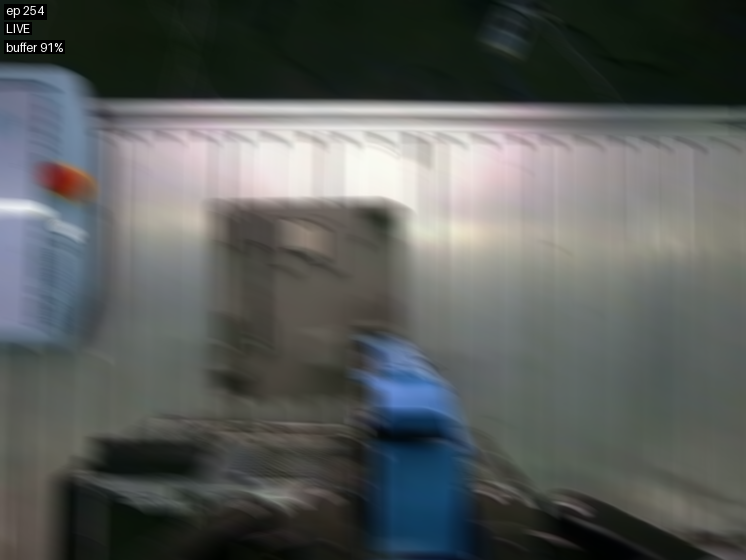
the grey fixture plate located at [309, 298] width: 208 millimetres
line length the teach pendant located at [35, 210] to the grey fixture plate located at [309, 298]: 305 millimetres
